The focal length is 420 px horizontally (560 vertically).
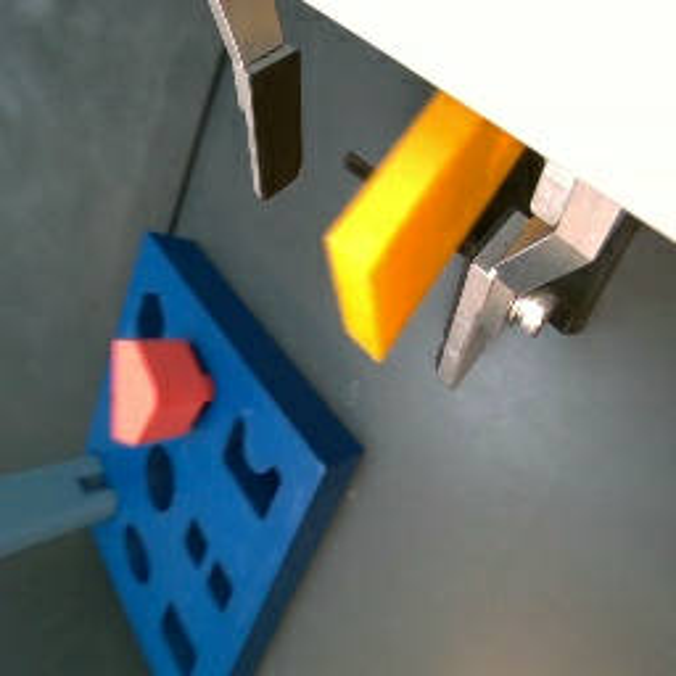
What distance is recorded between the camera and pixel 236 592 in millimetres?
293

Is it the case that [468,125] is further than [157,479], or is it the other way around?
[157,479]

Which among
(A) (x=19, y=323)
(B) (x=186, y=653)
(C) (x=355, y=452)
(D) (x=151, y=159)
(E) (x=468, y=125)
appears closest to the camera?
(E) (x=468, y=125)

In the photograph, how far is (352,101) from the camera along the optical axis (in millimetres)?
296

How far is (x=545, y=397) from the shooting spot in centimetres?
22.8

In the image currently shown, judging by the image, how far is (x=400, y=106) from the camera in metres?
0.276

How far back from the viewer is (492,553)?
0.244m

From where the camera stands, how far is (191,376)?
11.51 inches

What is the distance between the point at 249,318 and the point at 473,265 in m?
0.259

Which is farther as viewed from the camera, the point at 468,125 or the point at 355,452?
the point at 355,452

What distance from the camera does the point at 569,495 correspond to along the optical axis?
22.1cm

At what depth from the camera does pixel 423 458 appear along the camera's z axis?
26.8cm

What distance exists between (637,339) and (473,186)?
109 mm

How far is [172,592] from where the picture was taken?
334 millimetres

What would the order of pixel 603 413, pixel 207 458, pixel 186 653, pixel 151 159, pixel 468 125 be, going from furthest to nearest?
pixel 151 159, pixel 186 653, pixel 207 458, pixel 603 413, pixel 468 125

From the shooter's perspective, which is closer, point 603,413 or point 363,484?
point 603,413

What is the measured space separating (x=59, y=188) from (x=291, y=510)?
0.312 metres

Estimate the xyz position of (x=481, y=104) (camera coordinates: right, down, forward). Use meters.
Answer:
(0.028, -0.033, 0.076)

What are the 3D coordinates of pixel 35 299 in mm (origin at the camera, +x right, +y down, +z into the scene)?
(-291, -31, 404)

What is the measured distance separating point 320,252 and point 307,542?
0.521 feet

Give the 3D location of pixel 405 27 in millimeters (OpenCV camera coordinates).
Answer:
(15, -46, 80)

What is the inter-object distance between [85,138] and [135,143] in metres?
0.042

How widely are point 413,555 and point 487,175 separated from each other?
0.607 feet
